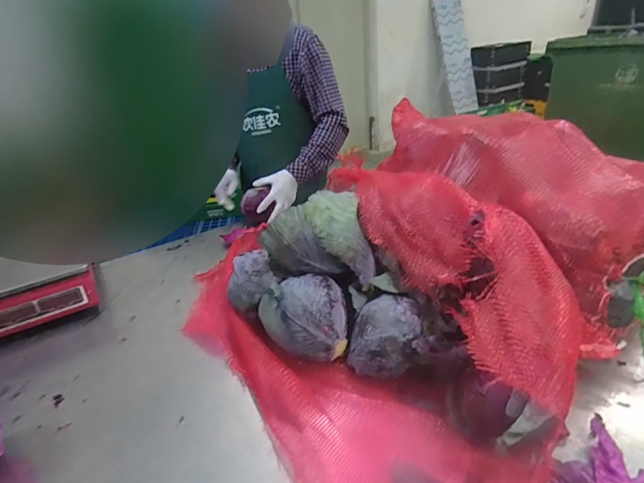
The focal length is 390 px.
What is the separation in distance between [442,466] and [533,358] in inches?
7.28

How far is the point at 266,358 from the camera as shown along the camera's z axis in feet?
2.184

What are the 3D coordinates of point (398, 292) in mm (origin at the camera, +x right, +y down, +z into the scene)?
(132, 88, 677)

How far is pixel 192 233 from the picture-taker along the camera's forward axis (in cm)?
120.7

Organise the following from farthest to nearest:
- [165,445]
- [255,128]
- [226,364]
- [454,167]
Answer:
1. [255,128]
2. [454,167]
3. [226,364]
4. [165,445]

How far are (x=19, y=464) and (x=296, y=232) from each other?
1.790ft

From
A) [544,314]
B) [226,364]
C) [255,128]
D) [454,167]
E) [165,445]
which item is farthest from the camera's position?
[255,128]

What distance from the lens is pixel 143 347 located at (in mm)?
773

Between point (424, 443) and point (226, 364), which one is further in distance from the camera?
point (226, 364)

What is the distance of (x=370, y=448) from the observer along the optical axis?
54.1cm

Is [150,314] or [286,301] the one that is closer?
[286,301]

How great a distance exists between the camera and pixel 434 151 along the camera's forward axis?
2.916 ft

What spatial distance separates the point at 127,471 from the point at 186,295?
412 mm

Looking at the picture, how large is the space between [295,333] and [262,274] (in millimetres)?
156

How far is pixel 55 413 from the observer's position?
661 millimetres

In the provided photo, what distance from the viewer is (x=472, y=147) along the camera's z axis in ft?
2.695

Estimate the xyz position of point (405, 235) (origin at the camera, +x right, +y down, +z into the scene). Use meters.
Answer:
(0.144, -0.011, 0.679)

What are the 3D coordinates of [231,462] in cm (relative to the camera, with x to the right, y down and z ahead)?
(-13.1, 32.1, 57.1)

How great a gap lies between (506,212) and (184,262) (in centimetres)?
80.1

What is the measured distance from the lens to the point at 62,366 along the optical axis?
0.772 metres

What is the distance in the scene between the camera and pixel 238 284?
0.761 metres

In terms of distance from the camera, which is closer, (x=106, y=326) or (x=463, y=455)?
(x=463, y=455)

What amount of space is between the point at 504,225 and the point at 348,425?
384mm
